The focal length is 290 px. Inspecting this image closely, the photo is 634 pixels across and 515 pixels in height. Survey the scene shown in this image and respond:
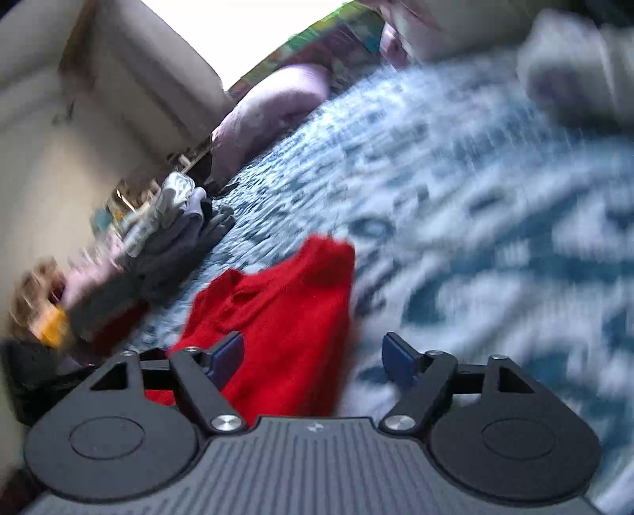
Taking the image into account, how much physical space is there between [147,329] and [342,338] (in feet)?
1.47

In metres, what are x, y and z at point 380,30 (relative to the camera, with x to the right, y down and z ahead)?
(0.359, -1.247, 1.152)

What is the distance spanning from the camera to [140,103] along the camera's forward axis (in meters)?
1.70

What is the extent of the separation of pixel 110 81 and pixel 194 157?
1114 millimetres

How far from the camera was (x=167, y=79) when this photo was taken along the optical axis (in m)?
1.50

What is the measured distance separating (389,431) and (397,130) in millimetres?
407

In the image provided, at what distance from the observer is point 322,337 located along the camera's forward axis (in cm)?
15.1

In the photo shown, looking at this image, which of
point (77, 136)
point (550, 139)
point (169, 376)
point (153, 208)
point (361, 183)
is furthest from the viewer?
point (77, 136)

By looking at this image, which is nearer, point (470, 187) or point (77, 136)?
point (470, 187)

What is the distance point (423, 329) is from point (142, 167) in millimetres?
2505

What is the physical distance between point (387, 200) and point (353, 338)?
14.6cm

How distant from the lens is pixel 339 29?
1.19 meters

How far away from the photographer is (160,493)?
0.03 metres

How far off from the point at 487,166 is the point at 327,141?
44.3 centimetres

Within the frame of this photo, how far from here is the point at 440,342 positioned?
13.2 cm

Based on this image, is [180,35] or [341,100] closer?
[341,100]

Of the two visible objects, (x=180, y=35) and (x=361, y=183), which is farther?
(x=180, y=35)

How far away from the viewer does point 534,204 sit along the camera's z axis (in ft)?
0.47

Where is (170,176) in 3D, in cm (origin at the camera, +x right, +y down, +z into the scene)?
(-30.0, -18.8, 54.8)

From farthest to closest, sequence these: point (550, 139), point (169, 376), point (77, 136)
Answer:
point (77, 136)
point (550, 139)
point (169, 376)

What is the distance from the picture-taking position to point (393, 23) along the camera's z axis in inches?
25.15

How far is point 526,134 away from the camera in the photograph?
0.19 metres

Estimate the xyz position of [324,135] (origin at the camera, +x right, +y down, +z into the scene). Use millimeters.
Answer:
(28, -318, 667)
